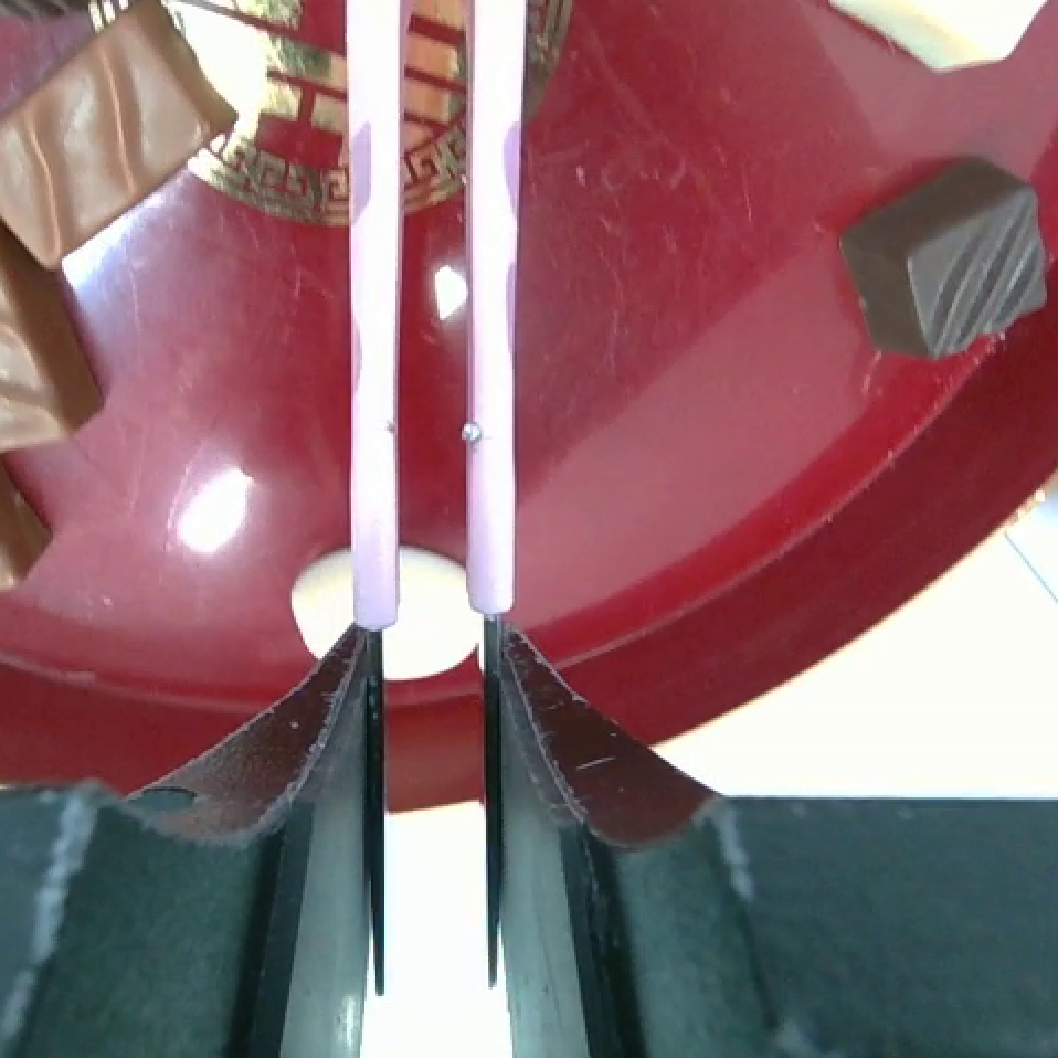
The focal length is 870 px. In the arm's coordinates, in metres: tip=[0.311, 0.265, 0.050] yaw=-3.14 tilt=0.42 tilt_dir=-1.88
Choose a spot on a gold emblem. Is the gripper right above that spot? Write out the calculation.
Gold emblem: pixel (266, 51)
Going straight down, the gripper lands at: (418, 560)
Gap right in the image ~ -0.021 m
Gap up in the image ~ 0.088 m
Image right, in the arm's axes = (cos(yaw), sin(yaw)) = (cos(-3.14), sin(-3.14)) = (-1.000, -0.002)
Image up, in the arm's axes = (-sin(yaw), cos(yaw)) = (0.002, -1.000)
Move = gap right * image right + gap up * image up = -0.021 * (-1.000, -0.002) + 0.088 * (0.002, -1.000) = (0.021, -0.088) m
New position = tip + move = (0.311, 0.265) + (0.021, -0.088) = (0.332, 0.177) m
Length of the move = sqrt(0.021**2 + (-0.088)**2) = 0.090 m
Lined up (within 0.02 m)? 0.090 >= 0.02, so no
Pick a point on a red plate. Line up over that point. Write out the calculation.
Red plate: pixel (747, 482)
Going straight down, the gripper lands at: (418, 560)
Gap right in the image ~ 0.069 m
Gap up in the image ~ 0.009 m
Image right, in the arm's axes = (cos(yaw), sin(yaw)) = (cos(-3.14), sin(-3.14)) = (-1.000, -0.002)
Image up, in the arm's axes = (-sin(yaw), cos(yaw)) = (0.002, -1.000)
Move = gap right * image right + gap up * image up = 0.069 * (-1.000, -0.002) + 0.009 * (0.002, -1.000) = (-0.069, -0.009) m
New position = tip + move = (0.311, 0.265) + (-0.069, -0.009) = (0.242, 0.256) m
Length of the move = sqrt((-0.069)**2 + (-0.009)**2) = 0.070 m
Lined up before the move (within 0.02 m)? 0.070 >= 0.02, so no
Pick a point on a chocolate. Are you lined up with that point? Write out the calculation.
Chocolate: pixel (129, 109)
Going straight down, the gripper lands at: (418, 560)
Gap right in the image ~ -0.039 m
Gap up in the image ~ 0.081 m
Image right, in the arm's axes = (cos(yaw), sin(yaw)) = (cos(-3.14), sin(-3.14)) = (-1.000, -0.002)
Image up, in the arm's axes = (-sin(yaw), cos(yaw)) = (0.002, -1.000)
Move = gap right * image right + gap up * image up = -0.039 * (-1.000, -0.002) + 0.081 * (0.002, -1.000) = (0.039, -0.081) m
New position = tip + move = (0.311, 0.265) + (0.039, -0.081) = (0.350, 0.184) m
Length of the move = sqrt(0.039**2 + (-0.081)**2) = 0.090 m
Lined up (within 0.02 m)? 0.090 >= 0.02, so no
